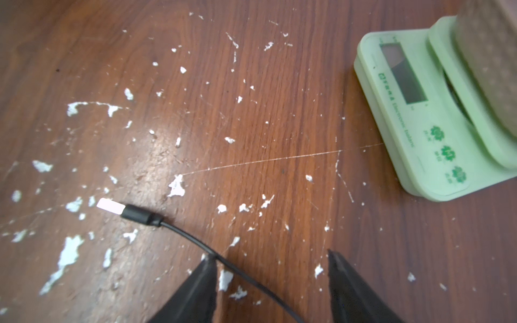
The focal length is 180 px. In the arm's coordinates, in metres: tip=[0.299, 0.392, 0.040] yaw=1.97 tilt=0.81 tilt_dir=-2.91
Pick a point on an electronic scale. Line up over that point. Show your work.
Electronic scale: at (425, 112)
Where the gripper would land: (263, 260)
Error right in the image ≈ 0.116 m
Error up in the image ≈ 0.095 m
Image right, in the arm's axes = (cos(yaw), sin(yaw)) = (cos(1.97), sin(1.97)) = (-0.389, 0.921)
Image up, in the arm's axes = (-sin(yaw), cos(yaw)) = (-0.921, -0.389)
Move = error right × image right + error up × image up = 0.116 × (-0.389, 0.921) + 0.095 × (-0.921, -0.389) = (-0.133, 0.070) m
New position = tip + move = (0.299, 0.392) + (-0.133, 0.070) = (0.166, 0.462) m
Distance to move = √((-0.133)² + 0.070²) = 0.150 m
Lined up before the move (within 0.02 m)? 0.150 ≥ 0.02, so no
